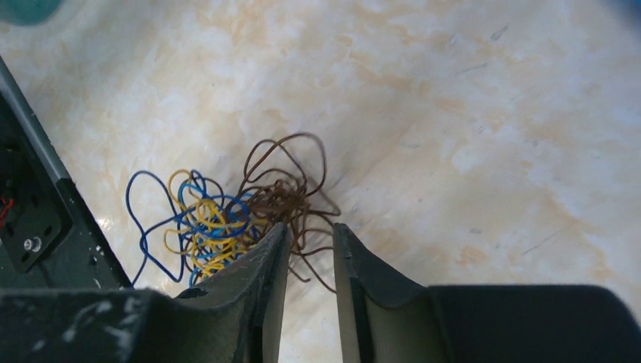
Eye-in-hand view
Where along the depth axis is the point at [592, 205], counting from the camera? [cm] It's about 16.8 centimeters away.
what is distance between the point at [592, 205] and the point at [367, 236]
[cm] ~12.0 centimeters
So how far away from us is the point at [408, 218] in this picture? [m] Somewhere near 0.198 meters.
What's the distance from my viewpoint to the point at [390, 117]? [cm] 20.7 centimeters.
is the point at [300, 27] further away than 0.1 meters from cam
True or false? True.
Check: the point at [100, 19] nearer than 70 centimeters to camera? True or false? True.
